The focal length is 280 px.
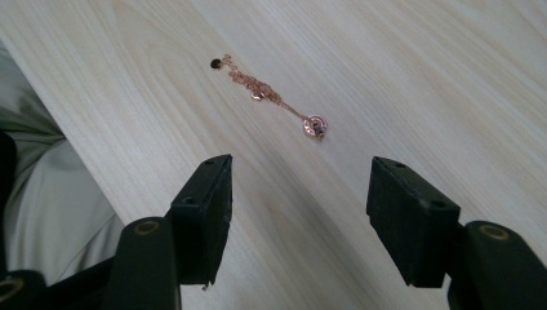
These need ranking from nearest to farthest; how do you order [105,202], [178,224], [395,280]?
[178,224], [395,280], [105,202]

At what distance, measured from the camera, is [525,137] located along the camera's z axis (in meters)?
0.15

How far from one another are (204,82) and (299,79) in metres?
0.06

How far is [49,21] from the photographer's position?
17.2cm

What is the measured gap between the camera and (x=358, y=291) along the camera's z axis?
0.14 metres

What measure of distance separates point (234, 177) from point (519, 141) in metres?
0.16

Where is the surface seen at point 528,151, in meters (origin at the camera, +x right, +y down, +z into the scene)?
(0.137, -0.002, 0.150)

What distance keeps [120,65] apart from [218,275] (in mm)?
133

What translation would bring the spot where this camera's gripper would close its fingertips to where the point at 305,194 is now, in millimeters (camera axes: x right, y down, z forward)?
(8, 14, 37)

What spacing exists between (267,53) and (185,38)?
5.1 centimetres

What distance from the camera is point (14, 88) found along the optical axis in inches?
10.50

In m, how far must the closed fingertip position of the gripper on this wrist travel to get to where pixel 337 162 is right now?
0.05

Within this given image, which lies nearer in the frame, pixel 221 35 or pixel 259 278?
pixel 259 278

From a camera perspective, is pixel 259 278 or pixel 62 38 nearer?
pixel 259 278

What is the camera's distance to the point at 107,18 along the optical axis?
0.17 metres

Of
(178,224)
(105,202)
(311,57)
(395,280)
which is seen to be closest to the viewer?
(178,224)

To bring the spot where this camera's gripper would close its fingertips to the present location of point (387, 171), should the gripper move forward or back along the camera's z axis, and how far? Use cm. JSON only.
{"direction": "back", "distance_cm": 2.4}

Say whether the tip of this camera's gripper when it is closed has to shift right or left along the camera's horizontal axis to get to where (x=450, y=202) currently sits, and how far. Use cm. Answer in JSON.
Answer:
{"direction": "right", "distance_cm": 3.5}

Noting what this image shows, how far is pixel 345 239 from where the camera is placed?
0.475 feet

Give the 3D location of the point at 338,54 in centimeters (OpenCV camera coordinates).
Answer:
(3.8, -5.8, 16.2)

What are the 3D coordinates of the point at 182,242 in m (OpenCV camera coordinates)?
(-0.023, 0.022, 0.070)

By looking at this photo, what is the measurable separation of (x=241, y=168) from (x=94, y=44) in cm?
11.8

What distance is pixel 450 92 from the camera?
15.6cm

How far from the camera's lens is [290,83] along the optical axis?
160 mm

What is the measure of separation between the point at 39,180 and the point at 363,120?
11.71 inches

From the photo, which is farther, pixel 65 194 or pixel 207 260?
pixel 65 194

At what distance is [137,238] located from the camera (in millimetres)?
63
